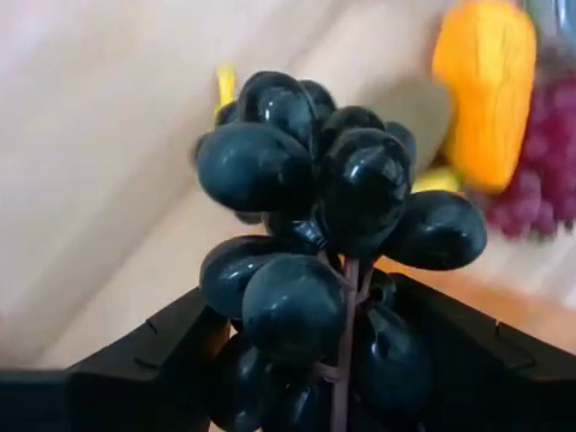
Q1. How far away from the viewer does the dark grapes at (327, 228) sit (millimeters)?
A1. 79 millimeters

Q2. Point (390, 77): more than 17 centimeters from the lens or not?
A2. yes

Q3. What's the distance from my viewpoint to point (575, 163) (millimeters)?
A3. 258 millimeters

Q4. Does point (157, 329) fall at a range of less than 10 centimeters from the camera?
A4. yes

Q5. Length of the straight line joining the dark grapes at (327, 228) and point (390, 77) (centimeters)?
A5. 21.3 centimeters

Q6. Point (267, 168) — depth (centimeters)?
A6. 7.5 centimeters

